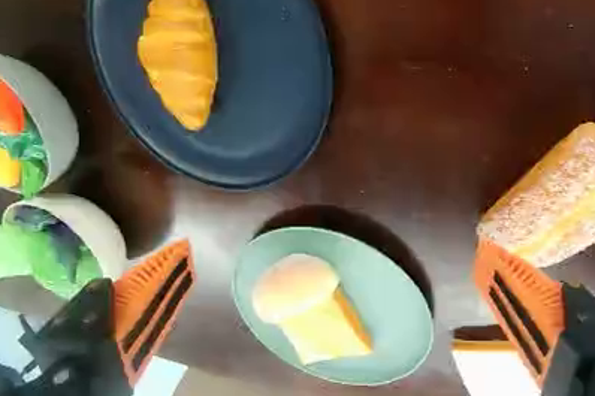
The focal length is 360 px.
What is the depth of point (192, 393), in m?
0.820
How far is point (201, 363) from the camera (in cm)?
59.1
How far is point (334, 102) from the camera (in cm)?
32.5
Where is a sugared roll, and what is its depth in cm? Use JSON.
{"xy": [559, 196], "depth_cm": 24.8}
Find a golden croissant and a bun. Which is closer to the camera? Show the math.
Golden croissant: pixel (178, 48), depth ≈ 30.0 cm
Bun: pixel (293, 286), depth ≈ 37.2 cm
Compare the depths: 30.0 < 37.2
Closer to the camera: golden croissant
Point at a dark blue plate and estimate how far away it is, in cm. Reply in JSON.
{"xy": [277, 59], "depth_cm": 31.6}
